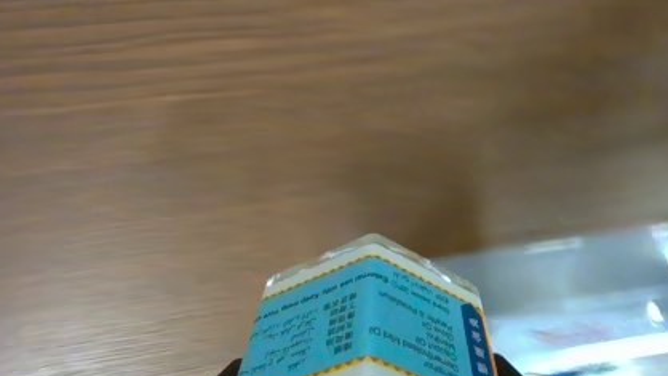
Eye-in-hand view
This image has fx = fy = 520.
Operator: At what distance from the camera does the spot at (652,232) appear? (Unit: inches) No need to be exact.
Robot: Maybe 10 in.
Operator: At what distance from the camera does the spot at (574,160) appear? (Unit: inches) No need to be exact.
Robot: Maybe 10 in.
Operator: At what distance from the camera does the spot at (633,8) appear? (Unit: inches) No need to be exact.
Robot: Maybe 9 in.
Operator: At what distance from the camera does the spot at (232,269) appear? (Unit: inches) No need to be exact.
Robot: Maybe 10 in.
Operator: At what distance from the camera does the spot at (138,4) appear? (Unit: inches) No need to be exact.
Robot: Maybe 9 in.
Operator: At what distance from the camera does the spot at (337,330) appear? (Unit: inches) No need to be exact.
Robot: Maybe 3 in.
